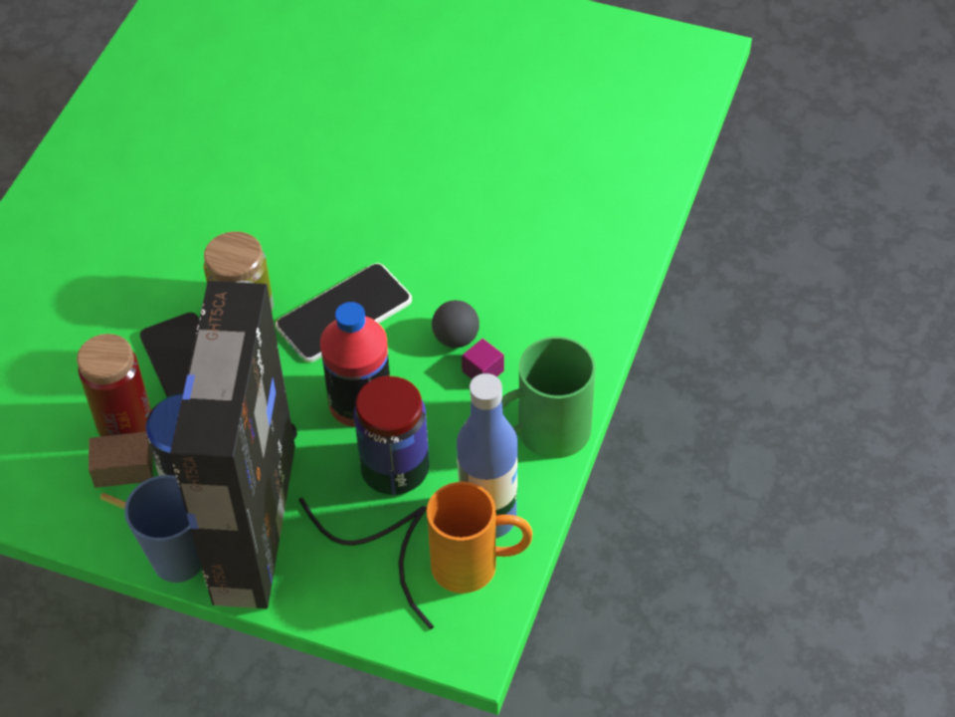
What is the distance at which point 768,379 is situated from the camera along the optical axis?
2.787m

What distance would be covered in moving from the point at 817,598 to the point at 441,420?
0.860 metres

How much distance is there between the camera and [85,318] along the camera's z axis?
2028 millimetres

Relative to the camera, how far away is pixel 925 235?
9.703ft

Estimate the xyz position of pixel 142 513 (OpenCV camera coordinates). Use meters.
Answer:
(-0.337, 0.156, 1.791)

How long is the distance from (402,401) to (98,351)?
32.2 centimetres

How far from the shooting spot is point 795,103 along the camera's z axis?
3.143m

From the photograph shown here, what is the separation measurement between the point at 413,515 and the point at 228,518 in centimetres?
25.8

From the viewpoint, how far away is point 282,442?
72.07 inches

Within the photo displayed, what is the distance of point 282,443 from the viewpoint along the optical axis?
1831 millimetres

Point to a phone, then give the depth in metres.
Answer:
[321,308], 2.021 metres

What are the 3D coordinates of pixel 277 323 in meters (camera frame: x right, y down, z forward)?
(-0.226, -0.040, 2.009)

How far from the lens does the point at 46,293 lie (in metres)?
2.050

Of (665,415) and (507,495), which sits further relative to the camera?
(665,415)

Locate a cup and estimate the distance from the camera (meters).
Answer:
(162,520), 1.820 meters

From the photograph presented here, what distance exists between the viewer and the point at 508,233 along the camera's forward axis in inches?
82.43

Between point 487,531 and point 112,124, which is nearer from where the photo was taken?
point 487,531

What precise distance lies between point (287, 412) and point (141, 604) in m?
0.821

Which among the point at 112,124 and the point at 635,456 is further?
the point at 635,456
